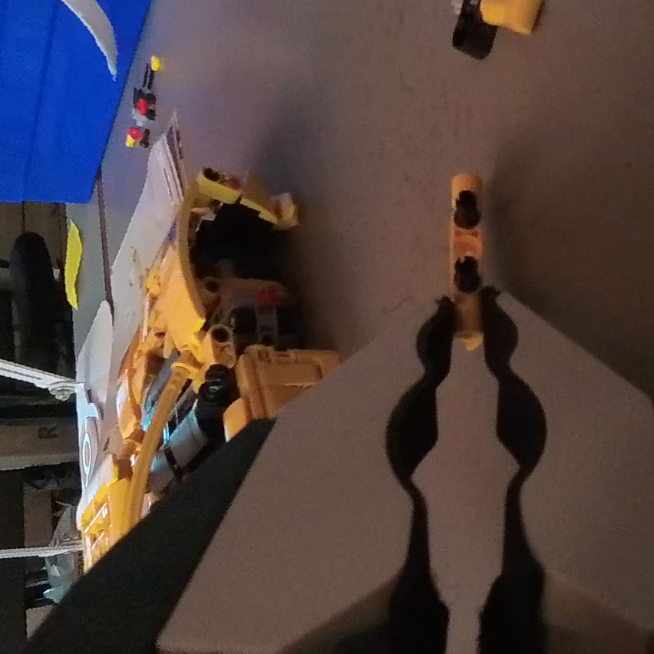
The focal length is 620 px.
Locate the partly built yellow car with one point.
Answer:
[218,308]

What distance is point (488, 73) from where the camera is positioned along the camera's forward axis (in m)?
0.159

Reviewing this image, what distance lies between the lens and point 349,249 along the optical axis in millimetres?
222

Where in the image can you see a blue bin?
[43,68]

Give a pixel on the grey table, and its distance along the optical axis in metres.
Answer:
[617,100], 0.122 metres

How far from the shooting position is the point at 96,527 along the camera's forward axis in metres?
0.229

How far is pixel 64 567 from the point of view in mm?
3369

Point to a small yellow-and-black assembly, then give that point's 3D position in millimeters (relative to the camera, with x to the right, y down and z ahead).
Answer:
[497,12], at (43, -75, 146)

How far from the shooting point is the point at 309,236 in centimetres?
25.0
